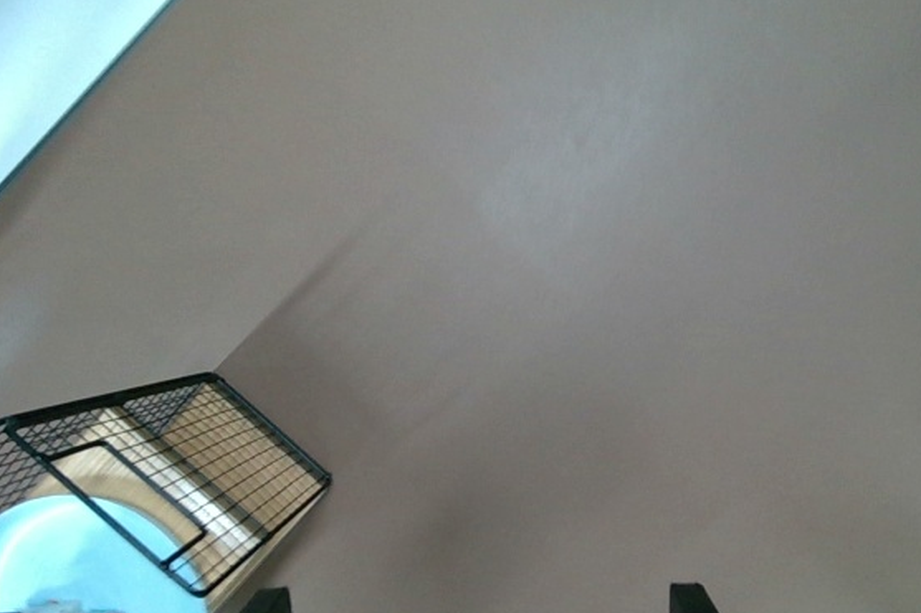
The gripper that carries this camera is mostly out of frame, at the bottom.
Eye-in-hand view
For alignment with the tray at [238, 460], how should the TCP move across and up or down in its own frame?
22 cm to the left, then 6 cm down
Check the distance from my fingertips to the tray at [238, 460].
43 cm
